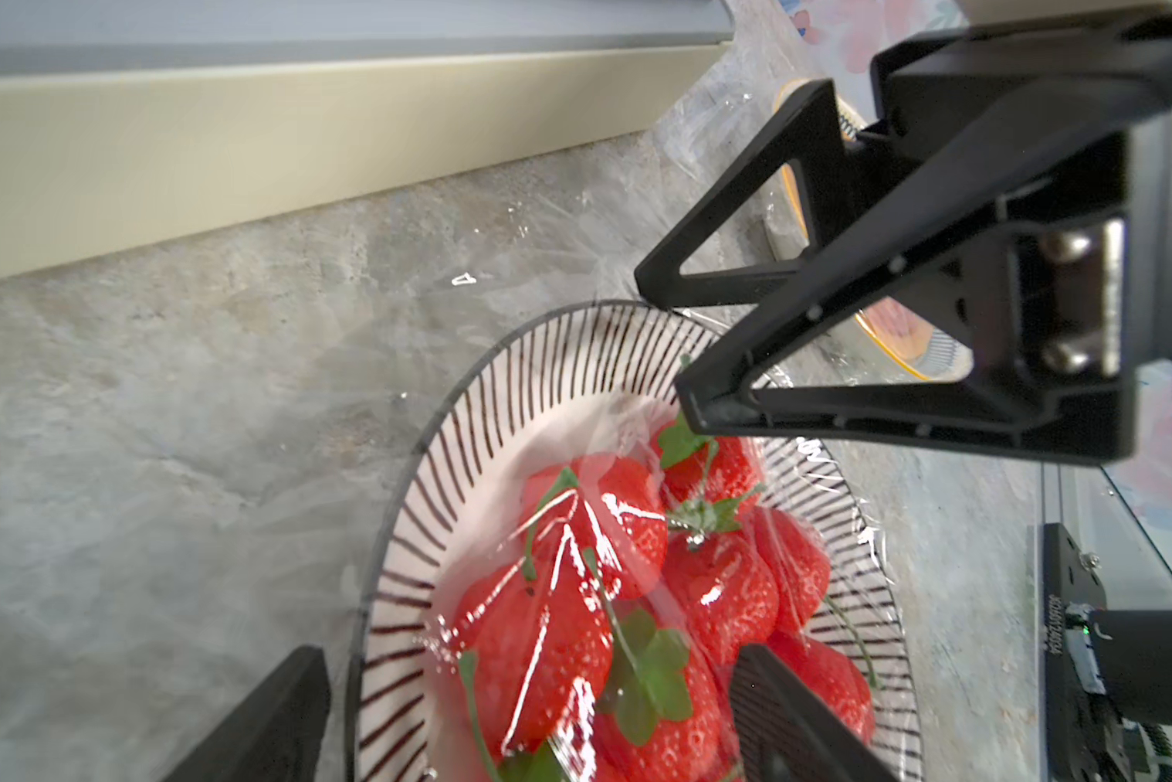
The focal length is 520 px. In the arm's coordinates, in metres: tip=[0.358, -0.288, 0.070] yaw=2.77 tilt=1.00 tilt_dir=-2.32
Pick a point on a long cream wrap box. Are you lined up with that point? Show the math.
Long cream wrap box: pixel (205, 138)
Going straight down, the gripper lands at: (469, 656)
Gap right in the picture ≈ -0.074 m
Gap up in the picture ≈ 0.096 m
Picture right, in the arm's axes = (cos(yaw), sin(yaw)) = (cos(2.77), sin(2.77)) = (-0.932, 0.363)
Picture up, in the arm's axes = (-sin(yaw), cos(yaw)) = (-0.363, -0.932)
Move = gap right * picture right + gap up * picture up = -0.074 * (-0.932, 0.363) + 0.096 * (-0.363, -0.932) = (0.034, -0.116) m
New position = tip + move = (0.358, -0.288) + (0.034, -0.116) = (0.392, -0.404) m
Distance to move = sqrt(0.034^2 + (-0.116)^2) = 0.121 m
Lined up (within 0.02 m)? 0.121 >= 0.02, so no
